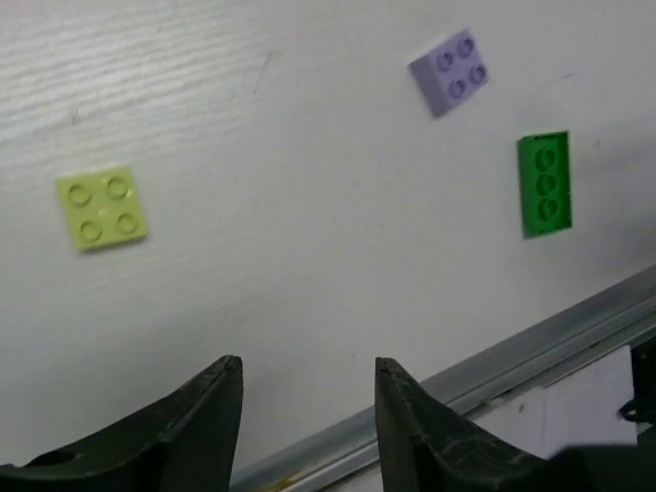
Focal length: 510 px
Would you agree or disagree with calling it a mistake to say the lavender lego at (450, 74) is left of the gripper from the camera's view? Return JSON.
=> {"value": "agree"}
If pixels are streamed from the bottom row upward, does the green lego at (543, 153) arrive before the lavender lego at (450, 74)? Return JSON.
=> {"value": "yes"}
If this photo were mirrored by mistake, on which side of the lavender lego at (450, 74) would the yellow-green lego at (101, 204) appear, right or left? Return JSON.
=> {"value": "right"}
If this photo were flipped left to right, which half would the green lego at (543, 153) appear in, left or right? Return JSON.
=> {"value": "left"}
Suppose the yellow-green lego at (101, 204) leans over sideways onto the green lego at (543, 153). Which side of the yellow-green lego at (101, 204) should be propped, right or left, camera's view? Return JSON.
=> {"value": "right"}
